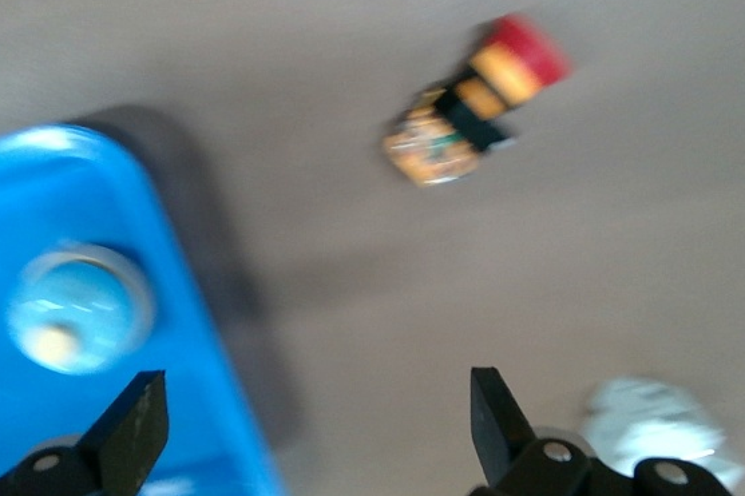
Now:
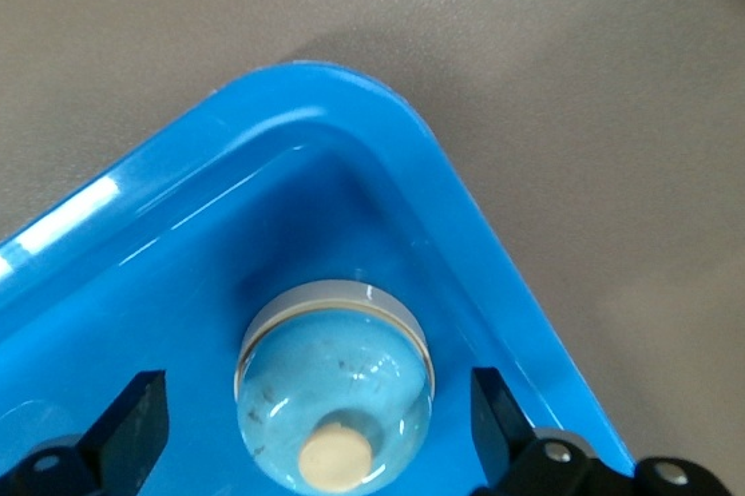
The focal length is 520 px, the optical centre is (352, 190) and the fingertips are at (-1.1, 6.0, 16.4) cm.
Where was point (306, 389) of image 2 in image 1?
[55, 306]
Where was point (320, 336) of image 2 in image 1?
[74, 279]
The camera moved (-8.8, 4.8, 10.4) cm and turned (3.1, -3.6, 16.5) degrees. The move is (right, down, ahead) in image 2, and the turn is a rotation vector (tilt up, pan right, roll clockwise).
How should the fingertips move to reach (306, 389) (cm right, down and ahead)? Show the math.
Same point in image 1: (55, 306)
Lens distortion: small
With the camera's turn undone = (55, 306) rotated by (-3.1, 3.6, -16.5) degrees = (140, 406)
Disparity in x = 140 - 306 = -166 px
Pixels from centre = 140 - 352 = -212 px
Depth = (focal length * move right - pixels from centre * move ahead) / disparity = (520 * (-8.8) - (-212) * 10.4) / (-166) = (-4576 - (-2204.8)) / (-166) = -2371.2 / (-166) = 14.3 cm
Right of the camera = (x - centre x) * depth / focal length = (306 - 352) * 14.3 / 520 = -1.3 cm
Down from the camera = (y - centre y) * depth / focal length = (389 - 190) * 14.3 / 520 = 5.5 cm
Offset = (right, down, depth) - fingertips = (-1.3, 5.5, 14.3) - (-1.1, 6.0, 16.4) = (-0.2, -0.5, -2.1) cm
Between the fingers? yes
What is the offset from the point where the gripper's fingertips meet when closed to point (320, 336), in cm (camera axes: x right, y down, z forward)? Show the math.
Same point in image 1: (74, 279)
Lens distortion: small
With the camera's turn undone = (74, 279) rotated by (-3.1, 3.6, -16.5) degrees = (150, 375)
Disparity in x = 150 - 320 = -170 px
Pixels from centre = 150 - 352 = -202 px
Depth = (focal length * move right - pixels from centre * move ahead) / disparity = (520 * (-8.8) - (-202) * 10.4) / (-170) = (-4576 - (-2100.8)) / (-170) = -2475.2 / (-170) = 14.6 cm
Right of the camera = (x - centre x) * depth / focal length = (320 - 352) * 14.6 / 520 = -0.9 cm
Down from the camera = (y - centre y) * depth / focal length = (336 - 190) * 14.6 / 520 = 4.1 cm
Offset = (right, down, depth) - fingertips = (-0.9, 4.1, 14.6) - (-1.1, 6.0, 16.4) = (0.2, -1.9, -1.8) cm
Between the fingers? no
